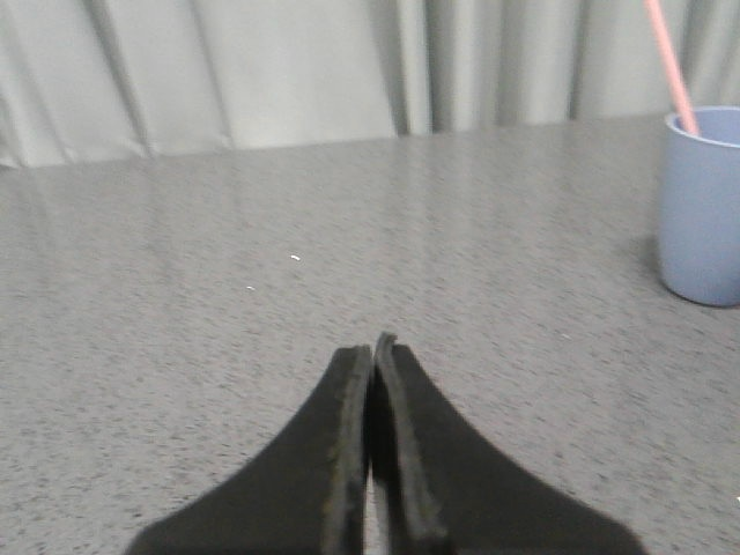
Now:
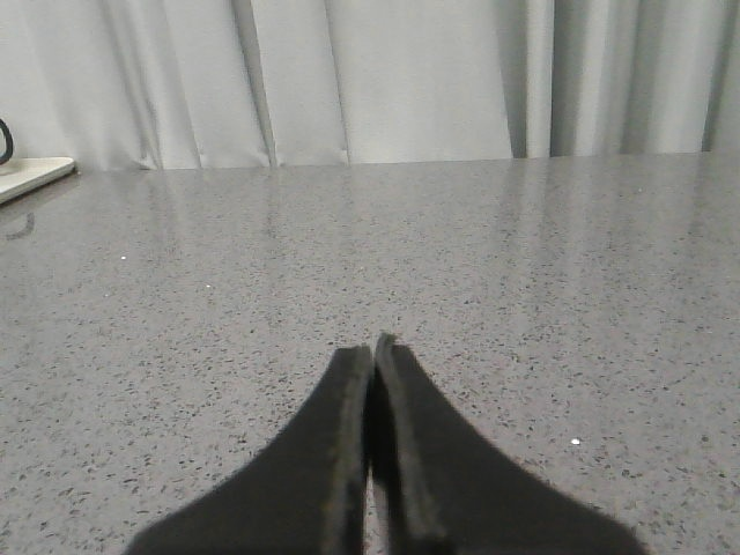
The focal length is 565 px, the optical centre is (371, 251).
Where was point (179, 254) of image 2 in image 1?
[50, 280]
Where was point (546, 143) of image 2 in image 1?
[426, 118]
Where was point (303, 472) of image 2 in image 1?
on the gripper
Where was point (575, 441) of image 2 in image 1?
hidden
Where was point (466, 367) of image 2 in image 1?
hidden
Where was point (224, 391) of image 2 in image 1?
[109, 449]
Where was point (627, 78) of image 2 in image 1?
[497, 49]
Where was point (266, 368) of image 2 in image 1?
[152, 415]
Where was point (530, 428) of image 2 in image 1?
hidden
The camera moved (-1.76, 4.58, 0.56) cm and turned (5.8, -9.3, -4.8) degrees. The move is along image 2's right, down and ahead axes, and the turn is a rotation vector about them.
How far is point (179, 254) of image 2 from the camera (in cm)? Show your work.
Same point in image 1: (50, 280)
Lens distortion: small
Corrected for the turn = (50, 280) rotated by (-5.8, 9.3, 4.8) degrees = (157, 312)
Disparity in y = 312 - 254 = 58 px
Pixels from centre = 312 - 251 = 61 px
Depth = (focal length * move down - pixels from centre * move ahead) / disparity = (565 * 4.58 - 61 * 0.56) / 58 = (2587.7 - 34.16) / 58 = 2553.54 / 58 = 44.0 cm
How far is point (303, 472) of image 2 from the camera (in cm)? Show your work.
Same point in image 1: it moves with the camera, so can't triangulate
Depth by eye ≈ 7.1 cm
